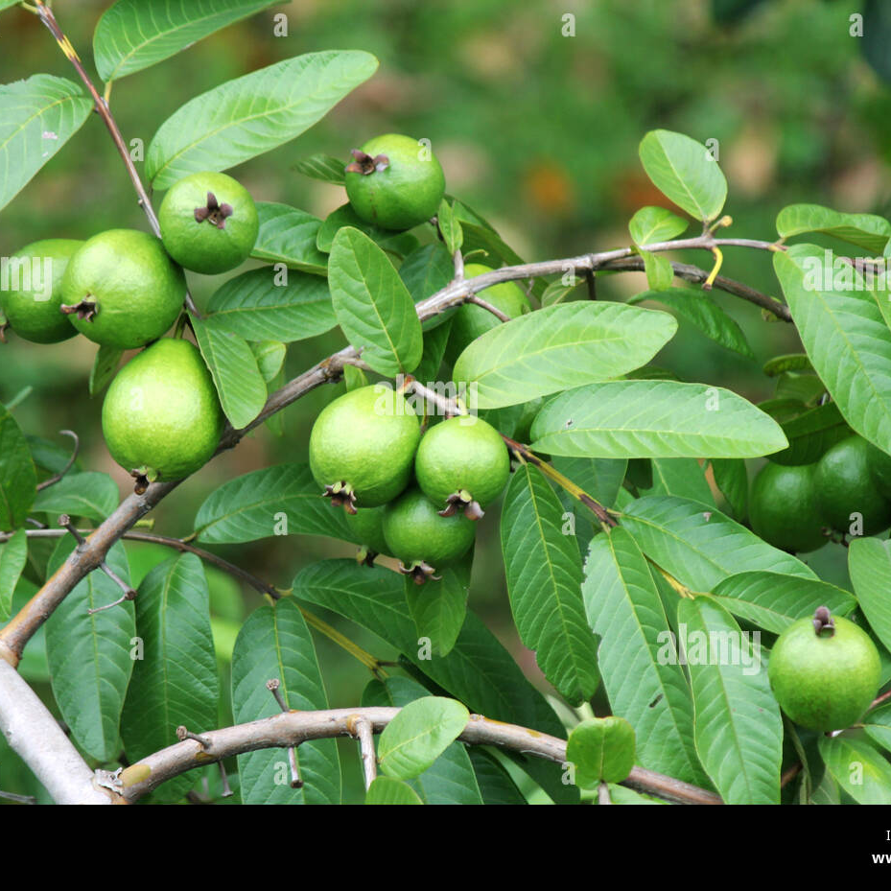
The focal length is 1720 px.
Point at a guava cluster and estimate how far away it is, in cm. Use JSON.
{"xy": [140, 316], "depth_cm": 57.9}
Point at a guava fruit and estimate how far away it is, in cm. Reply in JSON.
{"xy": [162, 412], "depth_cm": 56.7}
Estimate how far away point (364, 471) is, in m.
0.555
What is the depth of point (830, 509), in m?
0.628
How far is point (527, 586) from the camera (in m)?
0.574
